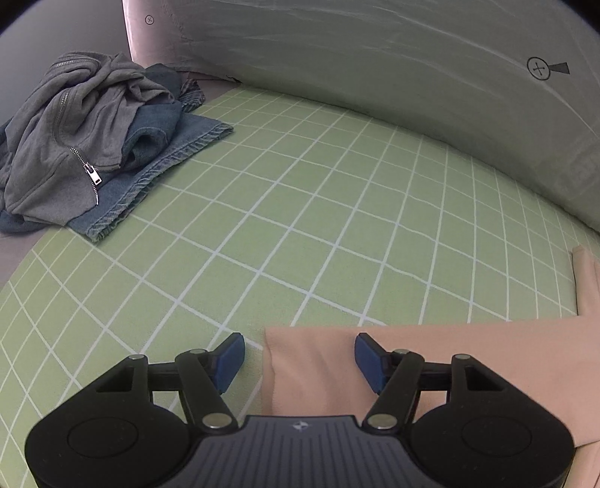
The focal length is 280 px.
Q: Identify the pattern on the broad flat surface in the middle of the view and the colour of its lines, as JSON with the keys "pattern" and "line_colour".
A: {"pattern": "grid", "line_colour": "white"}
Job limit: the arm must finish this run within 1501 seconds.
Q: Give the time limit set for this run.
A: 1501 seconds
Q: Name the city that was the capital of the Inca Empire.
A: The capital of the Inca Empire was Cusco.
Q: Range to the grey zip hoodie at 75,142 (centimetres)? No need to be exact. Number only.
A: 21
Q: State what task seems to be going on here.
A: Handling or folding clothes
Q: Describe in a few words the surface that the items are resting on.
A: A flat green covering
